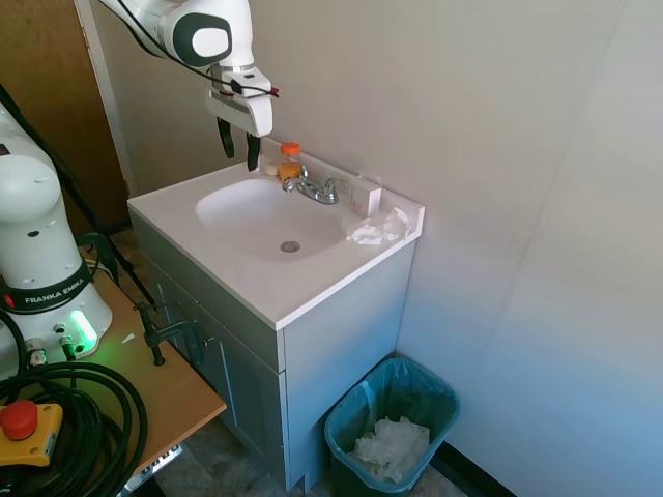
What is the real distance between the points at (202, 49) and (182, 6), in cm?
7.4
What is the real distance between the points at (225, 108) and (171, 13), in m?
0.210
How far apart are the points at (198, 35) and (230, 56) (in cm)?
8.8
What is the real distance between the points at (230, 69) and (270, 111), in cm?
10.5
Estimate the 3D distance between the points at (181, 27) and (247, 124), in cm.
20.9
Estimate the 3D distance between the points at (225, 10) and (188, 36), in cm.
9.3
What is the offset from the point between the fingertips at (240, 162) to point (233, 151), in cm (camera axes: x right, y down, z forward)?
-2.2, -2.9, 2.1
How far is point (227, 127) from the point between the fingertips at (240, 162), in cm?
8.0
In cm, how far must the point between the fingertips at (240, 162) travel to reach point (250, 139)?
9.7
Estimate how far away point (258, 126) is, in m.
0.805
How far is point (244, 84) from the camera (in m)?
0.769
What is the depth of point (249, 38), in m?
0.769
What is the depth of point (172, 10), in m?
0.684
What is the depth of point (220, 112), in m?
0.883
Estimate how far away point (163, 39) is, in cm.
69.8
